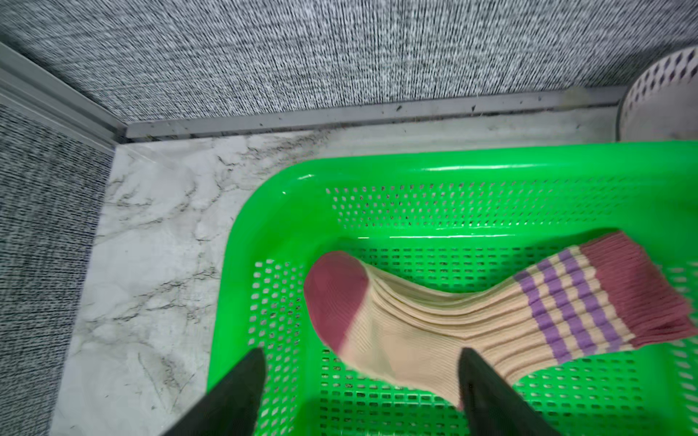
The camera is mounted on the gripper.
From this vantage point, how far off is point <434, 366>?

I'd estimate 0.203 m.

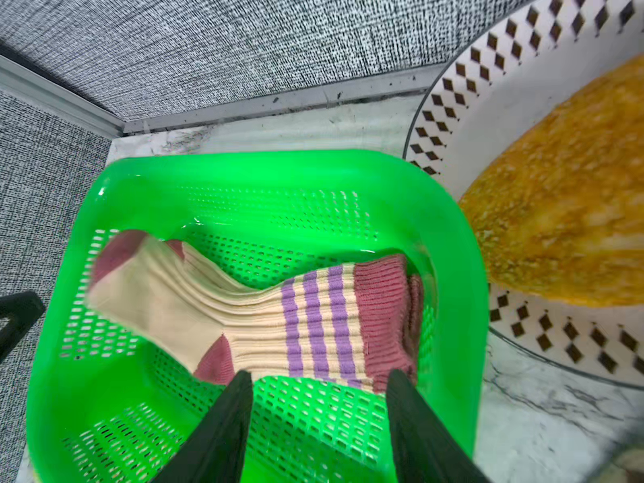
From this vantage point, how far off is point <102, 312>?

I'd estimate 0.232 m.

